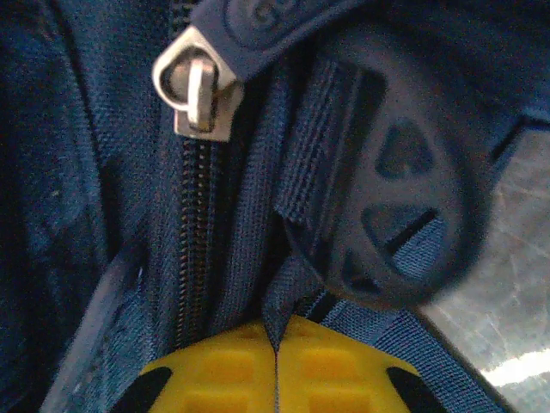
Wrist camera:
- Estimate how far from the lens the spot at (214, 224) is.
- 77 mm
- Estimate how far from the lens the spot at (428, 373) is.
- 108 mm
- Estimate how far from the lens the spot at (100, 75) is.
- 82 mm
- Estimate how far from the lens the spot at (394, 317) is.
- 104 mm
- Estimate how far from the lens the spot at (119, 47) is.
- 80 mm
